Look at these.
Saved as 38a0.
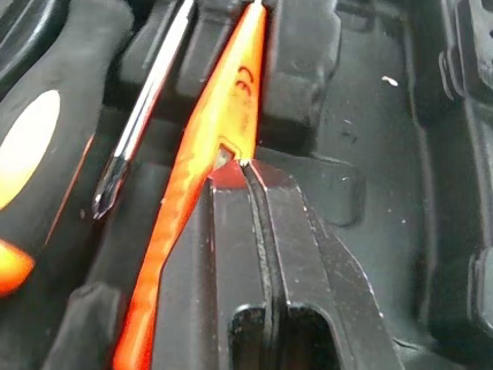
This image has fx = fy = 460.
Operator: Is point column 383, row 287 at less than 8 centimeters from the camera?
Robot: no
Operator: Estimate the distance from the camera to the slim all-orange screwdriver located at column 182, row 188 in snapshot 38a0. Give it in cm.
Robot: 9.3 centimeters
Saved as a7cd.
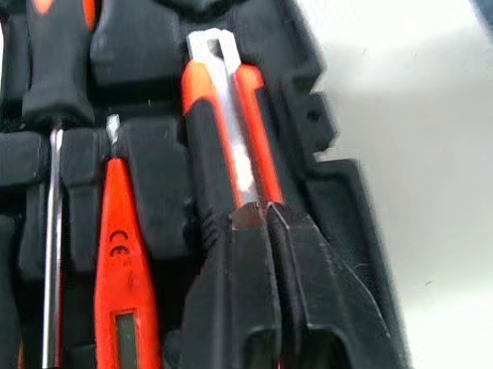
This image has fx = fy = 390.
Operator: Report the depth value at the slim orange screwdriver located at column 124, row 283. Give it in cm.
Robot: 11.3 centimeters
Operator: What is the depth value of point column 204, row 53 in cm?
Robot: 15.3 centimeters
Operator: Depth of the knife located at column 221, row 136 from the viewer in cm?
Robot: 13.4 centimeters
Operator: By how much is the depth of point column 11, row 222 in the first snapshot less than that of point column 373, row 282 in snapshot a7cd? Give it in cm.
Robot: 3.1 centimeters
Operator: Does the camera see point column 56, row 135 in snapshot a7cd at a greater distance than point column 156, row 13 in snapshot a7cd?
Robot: no
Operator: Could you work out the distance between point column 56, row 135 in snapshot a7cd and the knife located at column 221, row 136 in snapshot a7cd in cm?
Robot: 5.8 centimeters
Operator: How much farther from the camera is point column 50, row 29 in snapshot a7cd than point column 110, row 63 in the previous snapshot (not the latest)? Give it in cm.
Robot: 3.6 centimeters
